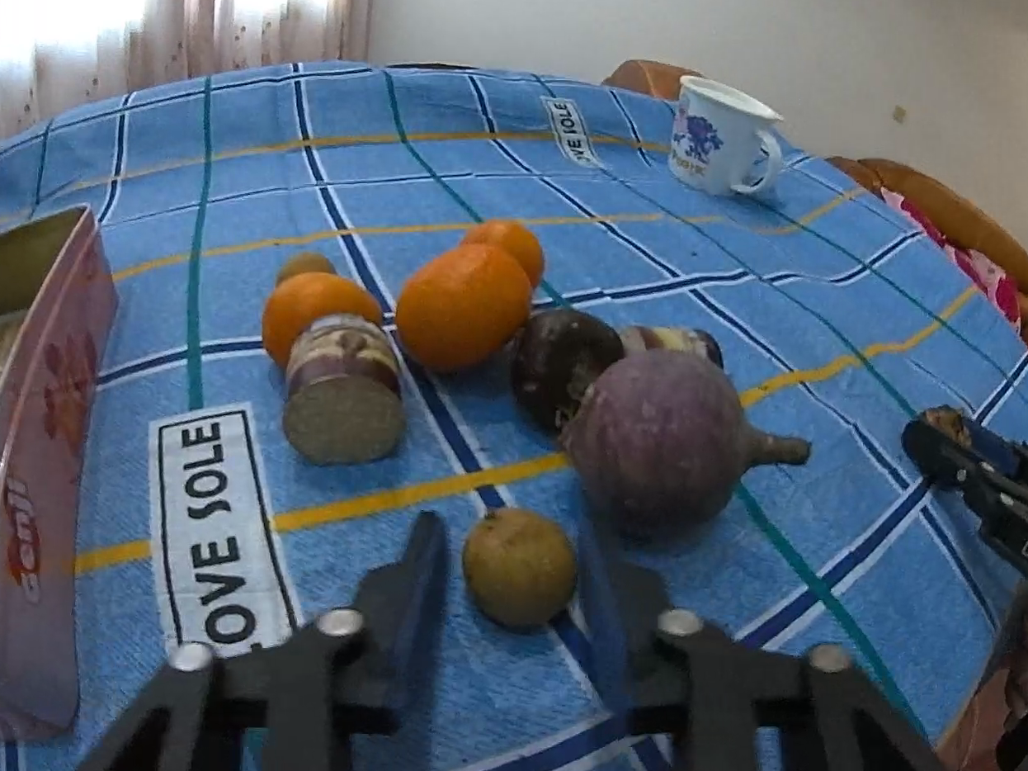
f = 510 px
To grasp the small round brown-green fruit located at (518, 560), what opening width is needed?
From the image, the width of the small round brown-green fruit located at (518, 560) is estimated at 25mm.
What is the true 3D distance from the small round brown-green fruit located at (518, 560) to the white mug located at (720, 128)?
As the crow flies, the small round brown-green fruit located at (518, 560) to the white mug located at (720, 128) is 420mm.
